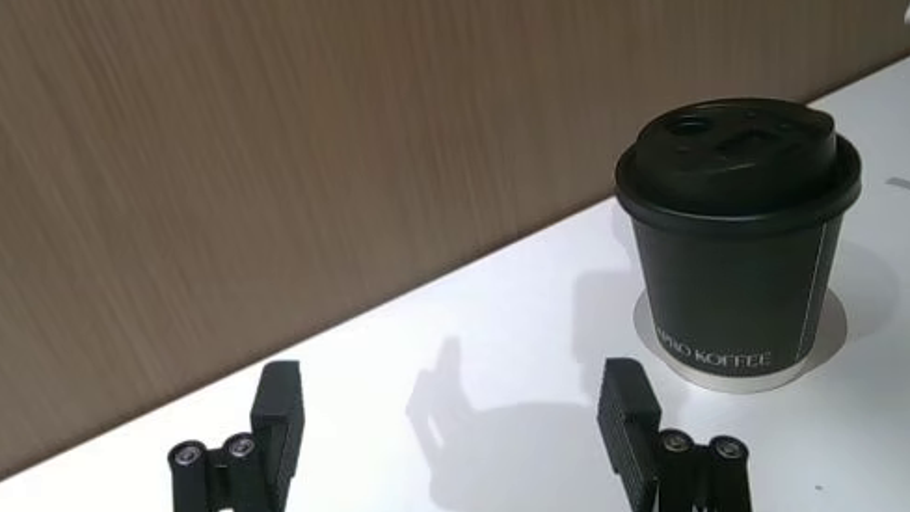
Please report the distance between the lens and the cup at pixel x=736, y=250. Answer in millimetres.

261 mm

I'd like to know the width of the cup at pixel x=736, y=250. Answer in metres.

0.071 m

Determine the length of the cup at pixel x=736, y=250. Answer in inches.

4.5 in

